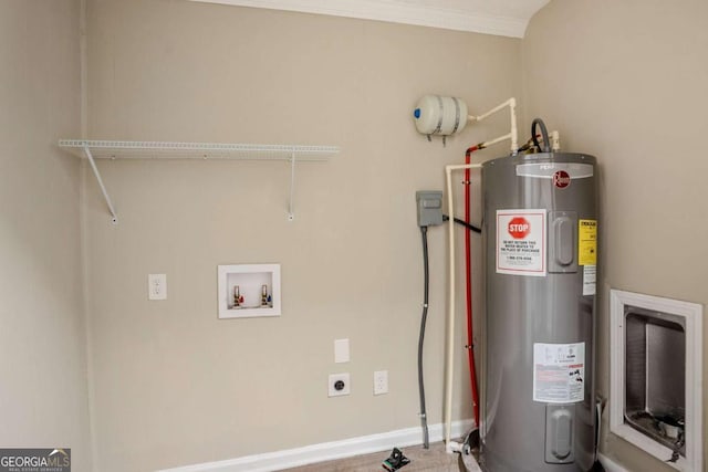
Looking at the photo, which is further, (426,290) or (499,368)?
(426,290)

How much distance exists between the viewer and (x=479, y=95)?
2.04 m

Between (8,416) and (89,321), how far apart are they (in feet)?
1.74

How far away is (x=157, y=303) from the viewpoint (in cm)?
167

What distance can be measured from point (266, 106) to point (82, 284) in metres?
1.20

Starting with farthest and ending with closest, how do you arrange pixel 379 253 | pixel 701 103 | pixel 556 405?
pixel 379 253 > pixel 556 405 > pixel 701 103

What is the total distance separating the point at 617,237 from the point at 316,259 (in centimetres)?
141

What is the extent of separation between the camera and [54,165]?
1410 millimetres

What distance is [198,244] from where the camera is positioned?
1.70m

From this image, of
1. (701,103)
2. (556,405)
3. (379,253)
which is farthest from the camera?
(379,253)

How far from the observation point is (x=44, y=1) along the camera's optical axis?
134 centimetres

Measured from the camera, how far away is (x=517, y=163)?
1.50 m

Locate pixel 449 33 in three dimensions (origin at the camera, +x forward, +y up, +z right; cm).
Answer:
(199, 116, 55)

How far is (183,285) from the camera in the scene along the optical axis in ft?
5.55

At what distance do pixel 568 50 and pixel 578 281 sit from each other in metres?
1.20

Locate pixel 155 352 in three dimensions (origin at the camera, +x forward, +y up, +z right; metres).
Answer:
(1.67, -0.56, -0.96)

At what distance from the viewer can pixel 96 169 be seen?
1.52 metres

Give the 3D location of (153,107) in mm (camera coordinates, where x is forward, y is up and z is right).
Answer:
(1651, 611, -955)

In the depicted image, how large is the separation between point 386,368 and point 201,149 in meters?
1.46

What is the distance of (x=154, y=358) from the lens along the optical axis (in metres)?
1.67

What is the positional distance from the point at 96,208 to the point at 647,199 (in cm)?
241

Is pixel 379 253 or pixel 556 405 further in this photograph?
pixel 379 253

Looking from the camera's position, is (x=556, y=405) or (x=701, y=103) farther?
(x=556, y=405)
